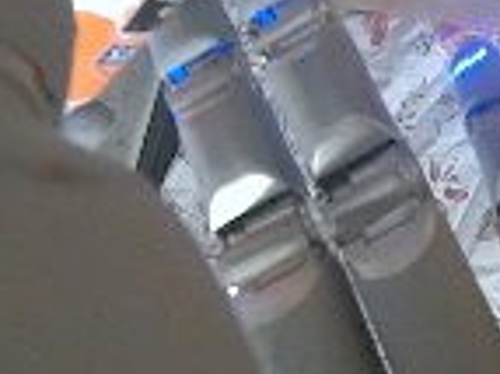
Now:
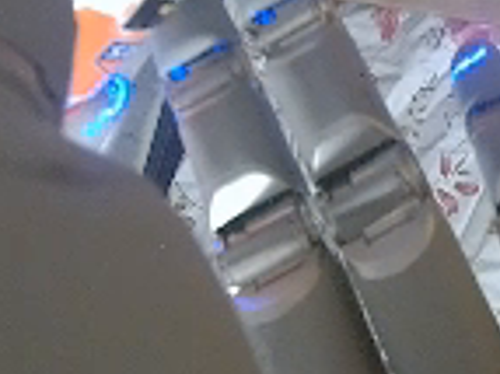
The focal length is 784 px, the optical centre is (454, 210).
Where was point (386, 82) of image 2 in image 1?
[378, 86]
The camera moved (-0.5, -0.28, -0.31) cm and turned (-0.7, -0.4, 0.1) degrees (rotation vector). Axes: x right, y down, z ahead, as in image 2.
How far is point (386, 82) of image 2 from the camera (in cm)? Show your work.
In image 1: (378, 86)
Lens distortion: small, but non-square pixels can throw off triangulation
Depth ≈ 73.0 cm
